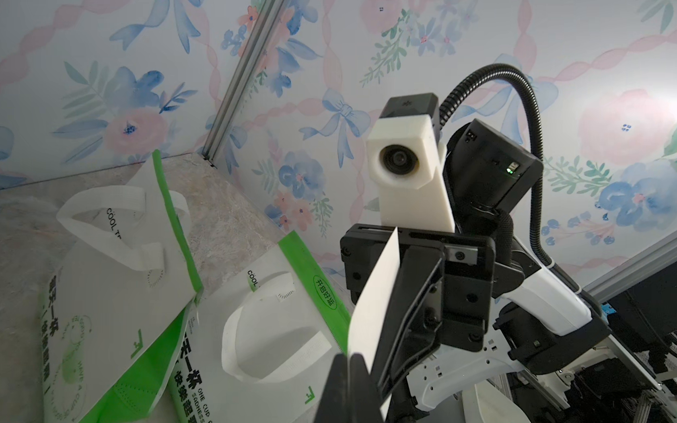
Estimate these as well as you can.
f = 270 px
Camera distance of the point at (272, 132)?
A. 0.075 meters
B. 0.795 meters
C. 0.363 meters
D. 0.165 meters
B.
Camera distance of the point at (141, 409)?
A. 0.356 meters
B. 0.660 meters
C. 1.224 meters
A.
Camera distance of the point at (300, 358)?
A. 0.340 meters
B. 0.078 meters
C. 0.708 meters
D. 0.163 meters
A.
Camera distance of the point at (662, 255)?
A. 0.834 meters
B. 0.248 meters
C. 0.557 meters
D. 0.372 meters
C.
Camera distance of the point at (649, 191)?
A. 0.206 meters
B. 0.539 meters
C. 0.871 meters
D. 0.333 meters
B.
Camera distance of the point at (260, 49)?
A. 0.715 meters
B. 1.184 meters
A.
